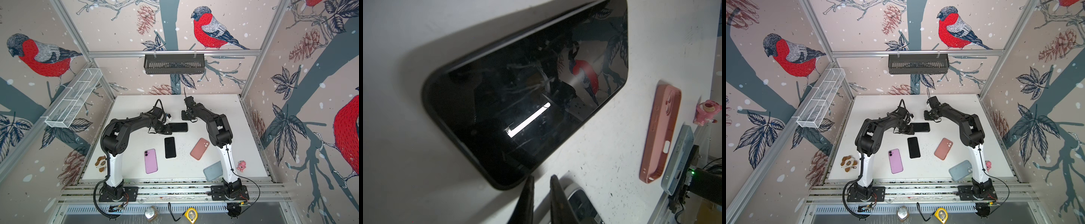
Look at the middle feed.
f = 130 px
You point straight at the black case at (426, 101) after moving 0.050 m to the left and 0.066 m up.
